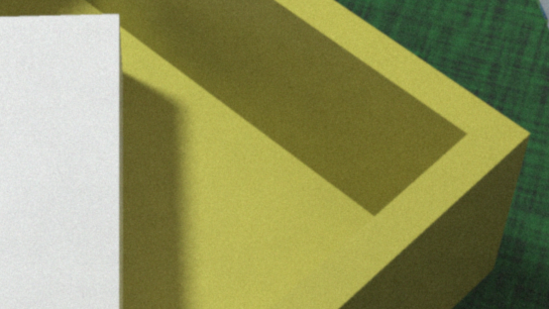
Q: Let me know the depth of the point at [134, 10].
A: 22.6 inches
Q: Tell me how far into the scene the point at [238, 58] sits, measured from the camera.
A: 21.3 inches
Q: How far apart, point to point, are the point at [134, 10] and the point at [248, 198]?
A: 3.5 inches
